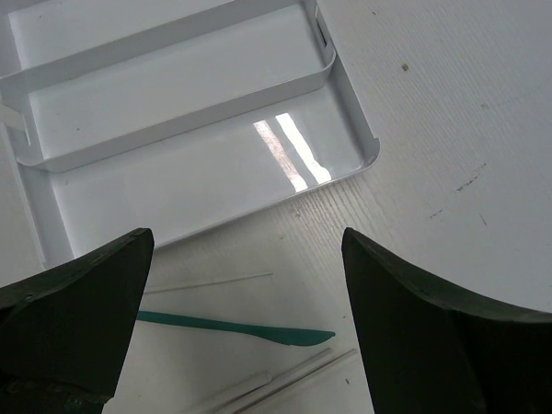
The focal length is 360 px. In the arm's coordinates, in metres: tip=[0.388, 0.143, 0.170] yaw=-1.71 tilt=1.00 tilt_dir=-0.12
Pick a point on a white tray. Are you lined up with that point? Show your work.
White tray: at (186, 100)
Going straight down, the gripper lands at: (260, 239)
Error right in the image ≈ -0.065 m
Error up in the image ≈ 0.119 m
Image right, in the arm's axes = (cos(yaw), sin(yaw)) = (cos(-1.71), sin(-1.71)) = (-0.139, -0.990)
Image up, in the arm's axes = (-sin(yaw), cos(yaw)) = (0.990, -0.139)
Move = error right × image right + error up × image up = -0.065 × (-0.139, -0.990) + 0.119 × (0.990, -0.139) = (0.127, 0.048) m
New position = tip + move = (0.388, 0.143) + (0.127, 0.048) = (0.515, 0.191) m
Length of the move = √(0.127² + 0.048²) = 0.136 m
Lined up (within 0.02 m)? 0.136 ≥ 0.02, so no
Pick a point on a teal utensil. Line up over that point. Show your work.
Teal utensil: at (286, 336)
Going straight down, the gripper lands at: (260, 239)
Error right in the image ≈ 0.022 m
Error up in the image ≈ -0.079 m
Image right, in the arm's axes = (cos(yaw), sin(yaw)) = (cos(-1.71), sin(-1.71)) = (-0.139, -0.990)
Image up, in the arm's axes = (-sin(yaw), cos(yaw)) = (0.990, -0.139)
Move = error right × image right + error up × image up = 0.022 × (-0.139, -0.990) + (-0.079) × (0.990, -0.139) = (-0.081, -0.011) m
New position = tip + move = (0.388, 0.143) + (-0.081, -0.011) = (0.307, 0.132) m
Length of the move = √((-0.081)² + (-0.011)²) = 0.082 m
Already lined up (within 0.02 m)? 0.082 ≥ 0.02, so no
